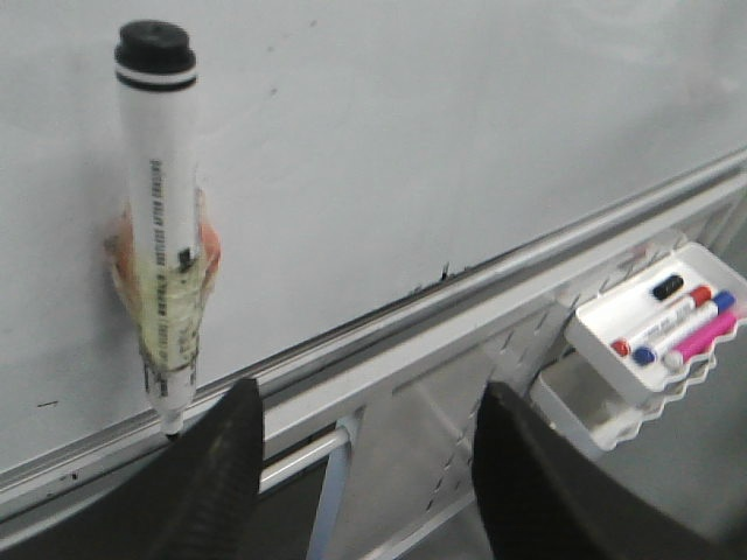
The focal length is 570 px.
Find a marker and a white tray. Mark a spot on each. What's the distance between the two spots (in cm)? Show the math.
Marker: at (681, 308), depth ≈ 53.2 cm
White tray: at (602, 320), depth ≈ 49.9 cm
Offset in the image plane ≈ 8.5 cm
Depth offset = 53.2 − 49.9 = 3.3 cm
Straight-line distance = √(offset in the image plane² + depth offset²) = √(8.5² + 3.3²) = 9.1 cm
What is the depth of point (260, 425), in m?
0.104
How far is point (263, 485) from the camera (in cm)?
31.1
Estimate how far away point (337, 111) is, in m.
0.177
